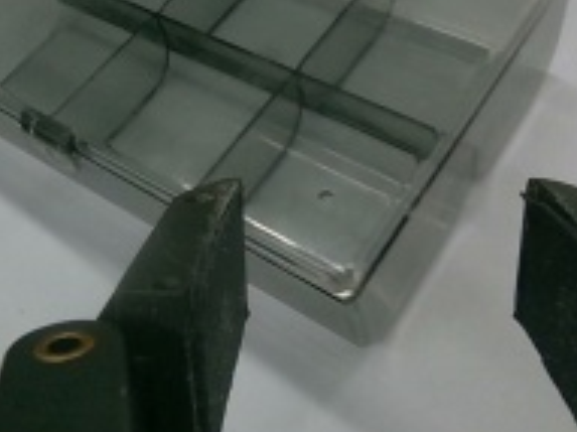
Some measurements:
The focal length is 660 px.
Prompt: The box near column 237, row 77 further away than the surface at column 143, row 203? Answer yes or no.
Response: yes

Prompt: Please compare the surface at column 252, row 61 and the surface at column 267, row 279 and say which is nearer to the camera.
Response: the surface at column 267, row 279

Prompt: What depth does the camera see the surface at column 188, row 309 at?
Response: 0.072 metres

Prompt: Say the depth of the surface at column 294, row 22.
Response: 0.247 metres

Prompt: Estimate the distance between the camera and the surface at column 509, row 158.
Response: 0.201 metres

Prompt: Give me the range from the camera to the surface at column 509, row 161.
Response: 0.201 metres

